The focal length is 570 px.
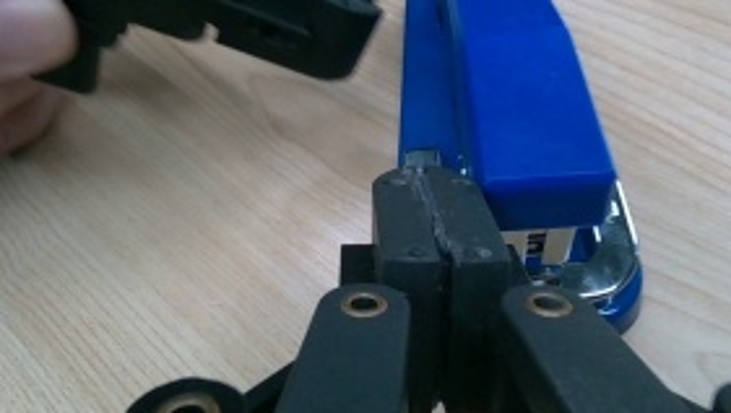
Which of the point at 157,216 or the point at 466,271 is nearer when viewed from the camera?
the point at 466,271

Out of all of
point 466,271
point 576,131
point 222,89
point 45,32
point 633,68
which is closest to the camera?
point 466,271

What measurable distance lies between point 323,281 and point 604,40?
0.125 metres

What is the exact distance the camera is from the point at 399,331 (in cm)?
6.6

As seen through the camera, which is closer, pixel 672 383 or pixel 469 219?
pixel 469 219

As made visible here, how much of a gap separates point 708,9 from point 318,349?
0.195m

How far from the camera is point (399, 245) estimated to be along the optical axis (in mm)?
81

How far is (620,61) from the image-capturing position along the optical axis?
0.181 m

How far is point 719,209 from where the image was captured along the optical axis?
14.7 centimetres

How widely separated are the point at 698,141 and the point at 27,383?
0.195 m

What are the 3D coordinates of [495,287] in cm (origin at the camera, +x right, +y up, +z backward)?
(1.7, -1.1, -7.6)

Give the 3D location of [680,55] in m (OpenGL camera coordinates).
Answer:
(0.102, 0.049, -0.179)

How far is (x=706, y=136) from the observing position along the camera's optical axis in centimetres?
16.0

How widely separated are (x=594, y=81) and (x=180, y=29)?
125 mm

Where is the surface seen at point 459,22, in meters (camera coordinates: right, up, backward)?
(0.019, 0.038, -0.115)

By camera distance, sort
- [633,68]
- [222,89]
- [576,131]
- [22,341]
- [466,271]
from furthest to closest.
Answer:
[222,89] → [633,68] → [22,341] → [576,131] → [466,271]

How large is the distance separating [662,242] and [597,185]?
0.196 feet

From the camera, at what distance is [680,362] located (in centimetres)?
12.8

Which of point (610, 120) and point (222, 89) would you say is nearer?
point (610, 120)

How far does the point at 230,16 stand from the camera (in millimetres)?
146

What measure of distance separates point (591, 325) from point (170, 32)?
12.1cm

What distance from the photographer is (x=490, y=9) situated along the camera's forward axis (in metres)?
0.112

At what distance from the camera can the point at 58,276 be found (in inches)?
6.58
